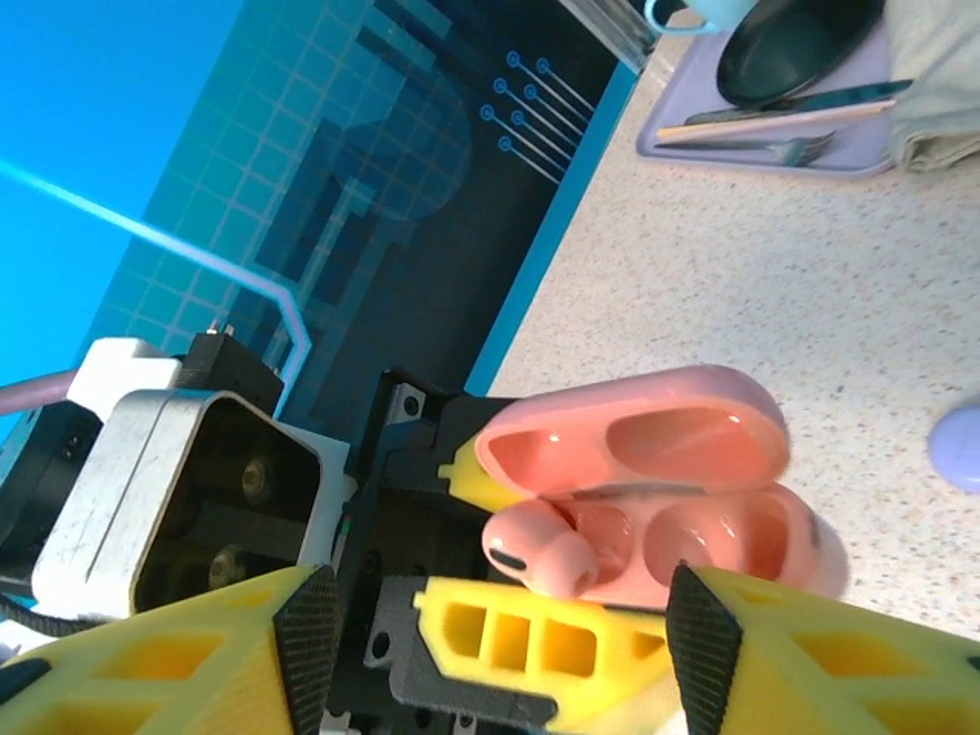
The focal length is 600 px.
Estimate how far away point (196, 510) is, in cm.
10.7
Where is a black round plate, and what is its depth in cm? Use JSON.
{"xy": [787, 45], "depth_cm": 54.3}
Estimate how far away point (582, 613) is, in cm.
11.8
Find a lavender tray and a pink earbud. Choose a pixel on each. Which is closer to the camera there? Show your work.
Lavender tray: pixel (859, 152), depth ≈ 44.9 cm
Pink earbud: pixel (532, 544), depth ≈ 11.0 cm
Compare the depths: 11.0 < 44.9
Closer to the camera: pink earbud
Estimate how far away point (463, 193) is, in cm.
74.5
